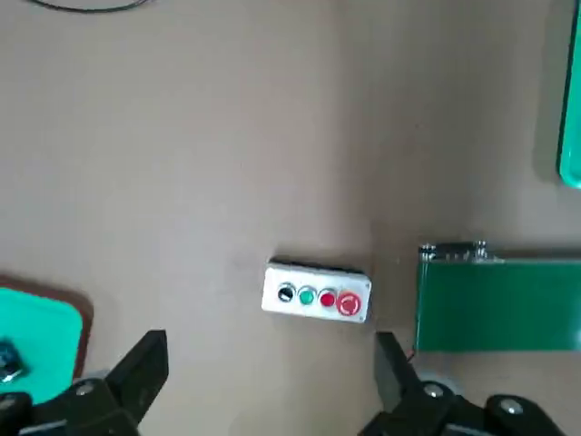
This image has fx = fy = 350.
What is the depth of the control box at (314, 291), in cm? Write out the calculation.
True size ≈ 17.1 cm
Opposite edges: (264, 285), (370, 298)
Size in pixels = √((370 - 264)² + (298 - 285)²) = 107 px
Distance = focal length × true size / size in pixels = 350 × 17.1 / 107 = 55.9 cm
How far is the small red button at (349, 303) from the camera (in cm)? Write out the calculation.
True size ≈ 3.7 cm
Opposite edges: (349, 292), (349, 315)
Size in pixels = 315 - 292 = 23 px
Distance = focal length × true size / size in pixels = 350 × 3.7 / 23 = 56.3 cm
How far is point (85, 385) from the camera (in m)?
0.10
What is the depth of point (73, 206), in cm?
61.1
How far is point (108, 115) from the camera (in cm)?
58.9
